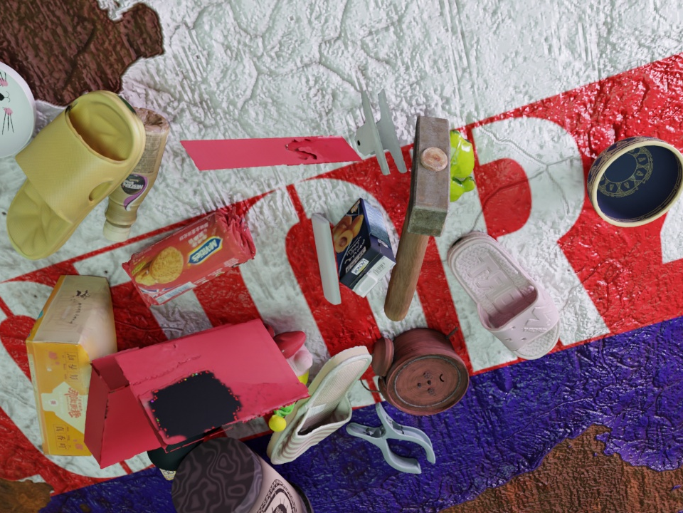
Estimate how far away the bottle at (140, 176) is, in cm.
77.7
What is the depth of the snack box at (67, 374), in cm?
86.8
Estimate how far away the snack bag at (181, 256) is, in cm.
83.2
